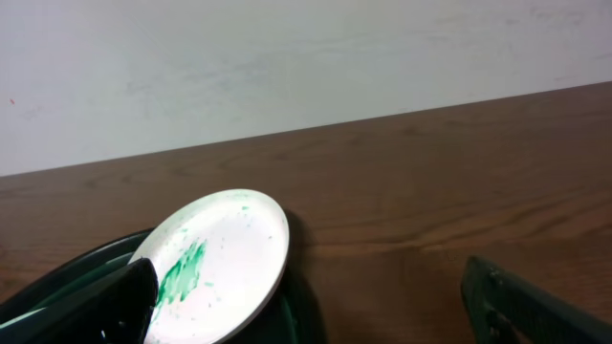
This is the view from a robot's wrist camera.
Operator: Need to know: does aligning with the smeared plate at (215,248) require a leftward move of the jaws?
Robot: Yes
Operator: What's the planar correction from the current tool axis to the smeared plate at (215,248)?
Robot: Left: 93mm, down: 138mm
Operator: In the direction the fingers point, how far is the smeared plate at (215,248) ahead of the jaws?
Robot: 189mm
